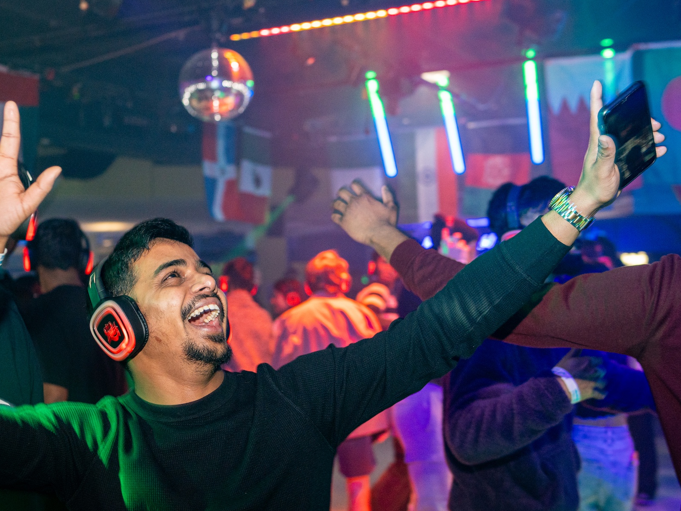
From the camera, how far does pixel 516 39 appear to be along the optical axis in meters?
6.83

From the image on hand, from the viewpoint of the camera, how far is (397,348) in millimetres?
1489

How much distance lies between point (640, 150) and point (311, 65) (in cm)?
627

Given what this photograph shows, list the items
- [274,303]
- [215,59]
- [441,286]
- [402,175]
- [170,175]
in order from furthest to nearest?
[402,175]
[170,175]
[274,303]
[215,59]
[441,286]

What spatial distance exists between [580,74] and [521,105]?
4419 mm

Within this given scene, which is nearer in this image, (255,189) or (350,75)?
(350,75)

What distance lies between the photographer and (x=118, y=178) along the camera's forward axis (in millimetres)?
10394

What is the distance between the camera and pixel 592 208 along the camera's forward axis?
4.57ft

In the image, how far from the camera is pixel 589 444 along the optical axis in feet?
9.54

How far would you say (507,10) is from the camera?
237 inches

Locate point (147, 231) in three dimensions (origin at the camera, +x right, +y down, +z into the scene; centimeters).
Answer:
(-48, -6, 161)

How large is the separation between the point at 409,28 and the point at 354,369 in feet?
17.8

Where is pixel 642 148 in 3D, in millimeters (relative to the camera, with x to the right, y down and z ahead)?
(648, -230, 1499)

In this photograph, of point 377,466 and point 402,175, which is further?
point 402,175

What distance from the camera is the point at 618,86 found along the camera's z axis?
671cm

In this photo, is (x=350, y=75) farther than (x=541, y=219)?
Yes

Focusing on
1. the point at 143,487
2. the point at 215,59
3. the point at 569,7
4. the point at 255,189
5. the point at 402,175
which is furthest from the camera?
the point at 402,175

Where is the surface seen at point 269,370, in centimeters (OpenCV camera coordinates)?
(-17, 28, 160)

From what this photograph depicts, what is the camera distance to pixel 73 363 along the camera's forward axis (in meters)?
2.73

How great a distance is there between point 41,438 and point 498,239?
195 cm

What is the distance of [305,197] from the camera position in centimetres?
1249

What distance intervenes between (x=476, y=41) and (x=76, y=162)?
5.01m

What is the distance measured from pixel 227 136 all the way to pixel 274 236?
19.1ft
